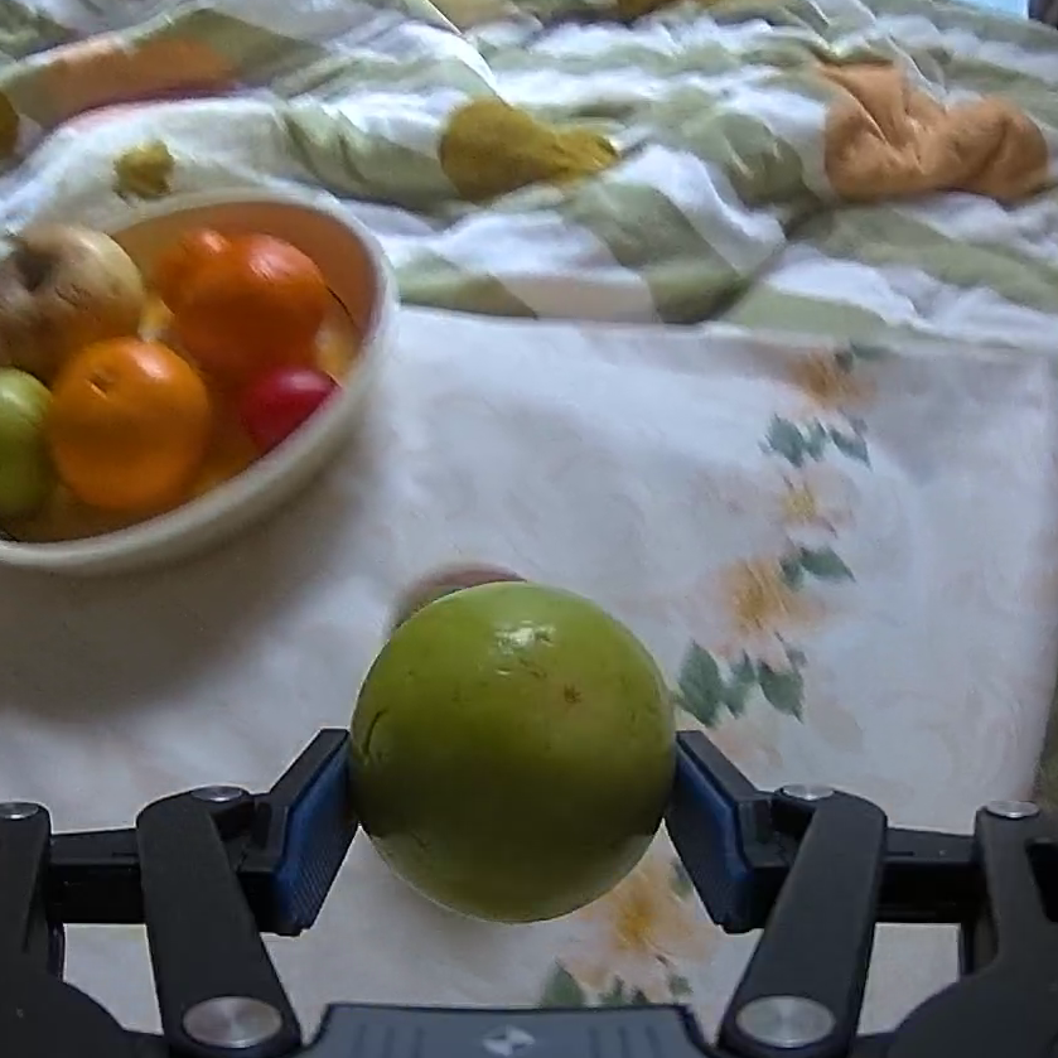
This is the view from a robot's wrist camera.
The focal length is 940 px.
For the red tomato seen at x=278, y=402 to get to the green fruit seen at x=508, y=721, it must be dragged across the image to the right.
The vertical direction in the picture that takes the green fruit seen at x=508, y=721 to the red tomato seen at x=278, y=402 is up.
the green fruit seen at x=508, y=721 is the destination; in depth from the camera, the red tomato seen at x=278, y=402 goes closer
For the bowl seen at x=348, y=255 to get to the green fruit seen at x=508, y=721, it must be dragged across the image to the right.
